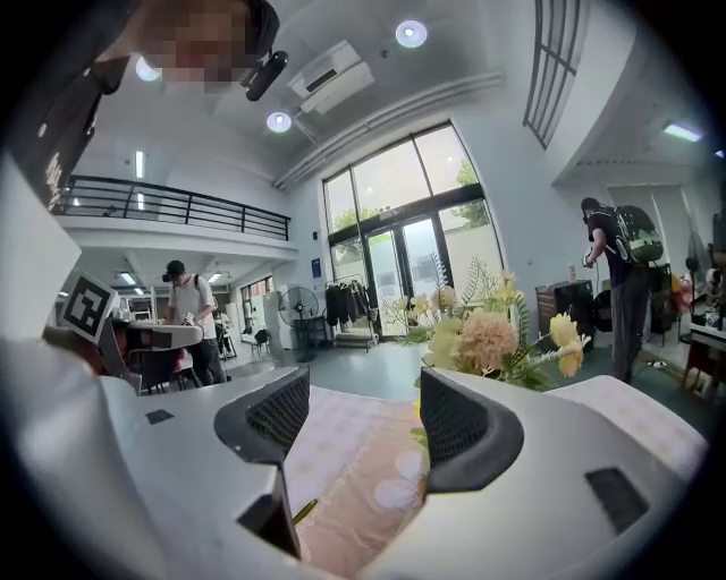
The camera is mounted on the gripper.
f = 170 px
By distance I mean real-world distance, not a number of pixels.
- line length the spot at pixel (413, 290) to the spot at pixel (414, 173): 7.8 feet
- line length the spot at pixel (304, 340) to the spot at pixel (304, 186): 13.4 feet
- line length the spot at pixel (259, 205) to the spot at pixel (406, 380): 16.3 feet
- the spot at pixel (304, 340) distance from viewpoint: 12.0 feet
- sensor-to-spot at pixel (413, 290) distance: 10.4 feet
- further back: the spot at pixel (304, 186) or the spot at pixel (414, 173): the spot at pixel (304, 186)
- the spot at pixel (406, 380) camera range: 6.2 feet
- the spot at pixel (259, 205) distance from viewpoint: 12.6 feet
